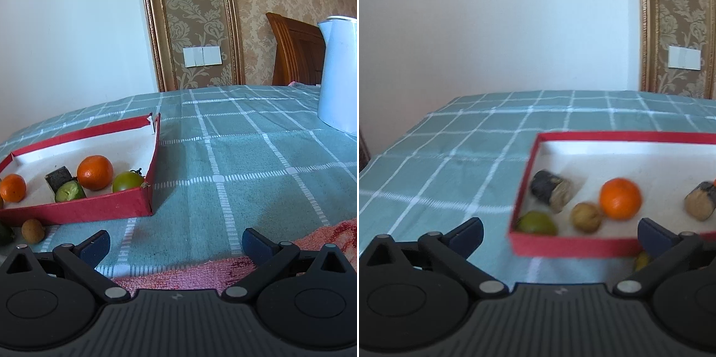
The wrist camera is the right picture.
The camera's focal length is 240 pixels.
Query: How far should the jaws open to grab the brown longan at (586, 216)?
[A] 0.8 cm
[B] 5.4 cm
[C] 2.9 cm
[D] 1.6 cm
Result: C
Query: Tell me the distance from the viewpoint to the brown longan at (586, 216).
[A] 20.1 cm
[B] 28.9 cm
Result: A
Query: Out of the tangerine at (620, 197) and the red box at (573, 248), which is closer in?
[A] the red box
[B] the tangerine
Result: A
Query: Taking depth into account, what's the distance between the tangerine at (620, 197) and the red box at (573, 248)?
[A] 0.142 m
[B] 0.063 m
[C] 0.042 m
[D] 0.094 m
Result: B
